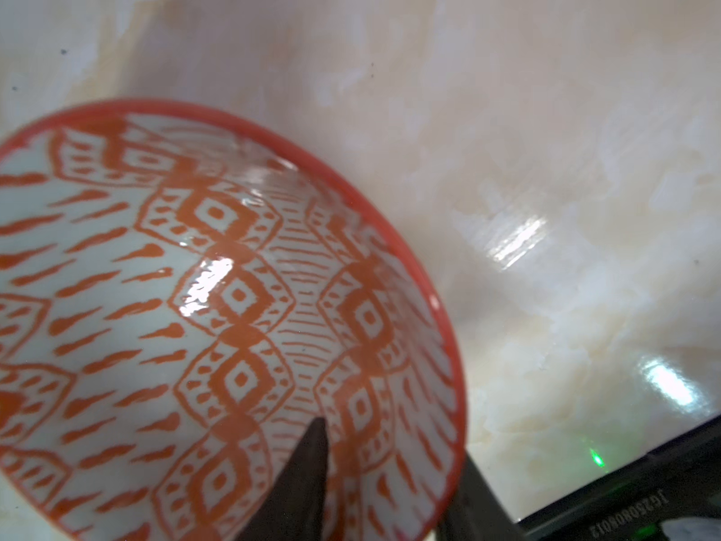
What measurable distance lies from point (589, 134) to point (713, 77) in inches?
1.34

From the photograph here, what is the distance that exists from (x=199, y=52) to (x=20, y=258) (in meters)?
0.07

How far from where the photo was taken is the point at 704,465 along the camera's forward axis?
11.3 centimetres

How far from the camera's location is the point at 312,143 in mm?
102

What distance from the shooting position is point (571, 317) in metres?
0.11

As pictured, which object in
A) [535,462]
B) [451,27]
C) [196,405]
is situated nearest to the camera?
[451,27]

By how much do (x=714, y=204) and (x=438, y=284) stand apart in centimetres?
9.0

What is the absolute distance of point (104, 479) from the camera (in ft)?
0.30

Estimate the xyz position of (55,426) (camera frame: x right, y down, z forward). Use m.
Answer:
(-0.081, 0.039, 0.087)

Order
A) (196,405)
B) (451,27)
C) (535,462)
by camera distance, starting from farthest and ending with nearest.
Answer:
1. (535,462)
2. (196,405)
3. (451,27)

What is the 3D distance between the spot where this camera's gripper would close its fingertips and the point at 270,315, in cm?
5.0

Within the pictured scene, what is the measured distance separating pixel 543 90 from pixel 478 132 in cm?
2.1

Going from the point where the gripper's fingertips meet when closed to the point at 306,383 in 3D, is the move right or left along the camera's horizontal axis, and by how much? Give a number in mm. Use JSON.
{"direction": "left", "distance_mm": 24}

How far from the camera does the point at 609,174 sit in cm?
9.1

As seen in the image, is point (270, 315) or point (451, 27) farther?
point (270, 315)

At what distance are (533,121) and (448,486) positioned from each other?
0.315ft

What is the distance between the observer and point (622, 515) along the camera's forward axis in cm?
12.3

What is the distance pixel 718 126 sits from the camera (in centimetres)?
8.2

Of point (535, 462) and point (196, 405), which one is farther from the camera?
point (535, 462)

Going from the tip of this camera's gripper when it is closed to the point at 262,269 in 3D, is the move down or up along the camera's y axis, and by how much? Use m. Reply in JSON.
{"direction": "up", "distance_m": 0.047}

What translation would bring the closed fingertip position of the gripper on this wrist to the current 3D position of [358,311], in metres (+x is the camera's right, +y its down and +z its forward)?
(-0.005, -0.034, 0.003)

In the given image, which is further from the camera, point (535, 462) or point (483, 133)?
point (535, 462)

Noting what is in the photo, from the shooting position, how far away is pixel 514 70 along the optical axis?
86mm

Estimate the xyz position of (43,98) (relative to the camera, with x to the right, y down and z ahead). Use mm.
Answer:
(-111, -57, 111)

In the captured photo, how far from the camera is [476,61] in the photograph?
8.7 cm

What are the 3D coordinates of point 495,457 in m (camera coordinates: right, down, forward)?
(0.059, 0.076, 0.132)

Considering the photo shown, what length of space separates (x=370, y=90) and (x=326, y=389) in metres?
0.10
